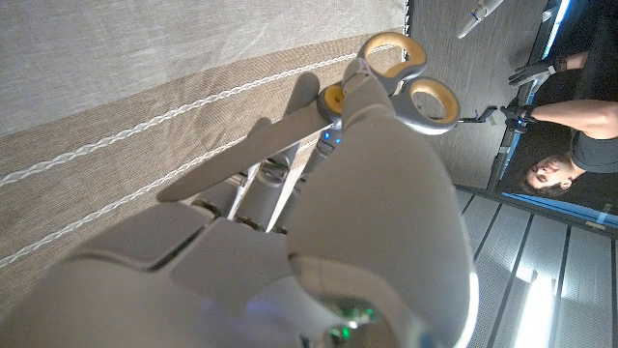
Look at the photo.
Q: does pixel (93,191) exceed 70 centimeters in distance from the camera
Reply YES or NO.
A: NO
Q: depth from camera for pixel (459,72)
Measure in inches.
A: The depth is 65.5 inches.
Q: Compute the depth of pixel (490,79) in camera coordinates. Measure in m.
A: Approximately 1.592 meters.
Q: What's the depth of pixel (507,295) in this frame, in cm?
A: Looks like 130.3 centimeters.
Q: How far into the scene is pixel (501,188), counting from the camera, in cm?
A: Somewhere near 186.1 centimeters.
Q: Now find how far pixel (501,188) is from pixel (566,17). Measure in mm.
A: About 1122 millimeters.
